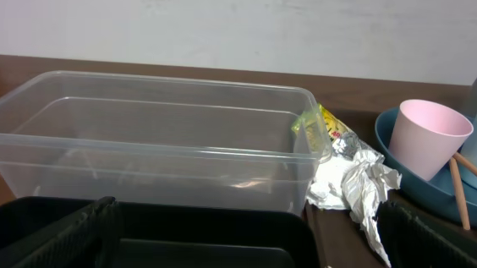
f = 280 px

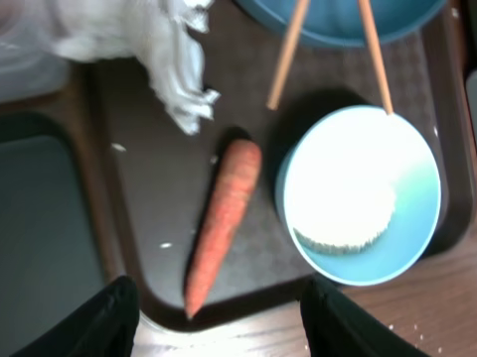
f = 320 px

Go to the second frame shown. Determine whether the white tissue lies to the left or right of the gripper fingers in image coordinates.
left
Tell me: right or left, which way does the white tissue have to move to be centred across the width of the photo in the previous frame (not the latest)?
left
